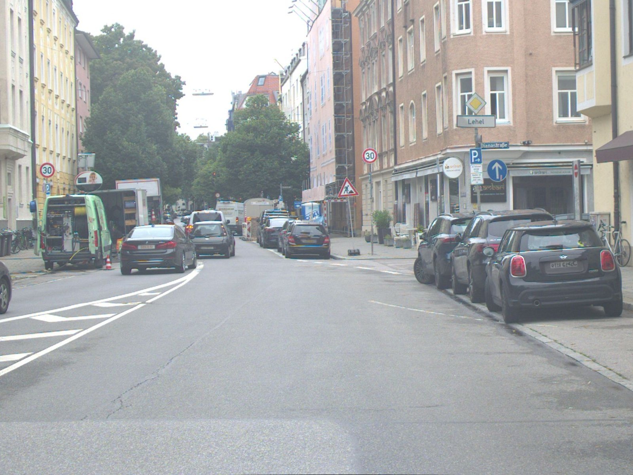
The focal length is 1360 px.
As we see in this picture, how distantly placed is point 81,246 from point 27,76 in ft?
67.2

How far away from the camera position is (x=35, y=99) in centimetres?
6807

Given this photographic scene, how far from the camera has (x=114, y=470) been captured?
8430 millimetres

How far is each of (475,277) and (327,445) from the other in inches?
649

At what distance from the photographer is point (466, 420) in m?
10.4

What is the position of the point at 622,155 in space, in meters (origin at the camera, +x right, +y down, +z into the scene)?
(7.19, -1.92, 31.74)

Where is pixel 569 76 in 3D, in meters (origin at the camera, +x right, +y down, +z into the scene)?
(9.67, -6.11, 51.80)

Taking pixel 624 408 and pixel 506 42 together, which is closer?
pixel 624 408

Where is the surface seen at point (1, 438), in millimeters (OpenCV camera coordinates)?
(-2254, 1427, 9736)

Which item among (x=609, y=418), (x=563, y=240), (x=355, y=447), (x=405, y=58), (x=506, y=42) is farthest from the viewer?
(x=405, y=58)

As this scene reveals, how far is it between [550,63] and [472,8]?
3.67 m

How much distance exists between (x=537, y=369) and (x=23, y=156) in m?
54.5

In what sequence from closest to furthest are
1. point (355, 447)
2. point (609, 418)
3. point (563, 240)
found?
1. point (355, 447)
2. point (609, 418)
3. point (563, 240)

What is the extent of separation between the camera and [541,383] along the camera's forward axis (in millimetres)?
12673

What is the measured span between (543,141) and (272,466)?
44317mm

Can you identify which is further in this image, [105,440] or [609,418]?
[609,418]

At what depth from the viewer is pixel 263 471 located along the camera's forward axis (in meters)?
8.44

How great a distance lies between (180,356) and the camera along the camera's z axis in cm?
1546

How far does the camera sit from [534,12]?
51485mm

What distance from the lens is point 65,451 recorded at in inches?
362

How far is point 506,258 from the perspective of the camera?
69.8 feet

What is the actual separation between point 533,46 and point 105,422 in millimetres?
43016

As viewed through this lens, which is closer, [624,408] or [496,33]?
[624,408]
